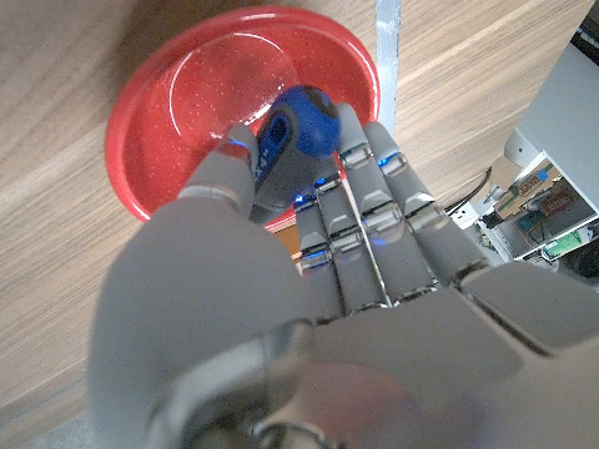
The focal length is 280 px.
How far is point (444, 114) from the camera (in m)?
0.315
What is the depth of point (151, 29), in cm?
14.0
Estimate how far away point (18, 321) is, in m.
0.300
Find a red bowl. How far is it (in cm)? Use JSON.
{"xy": [202, 112], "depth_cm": 18.7}
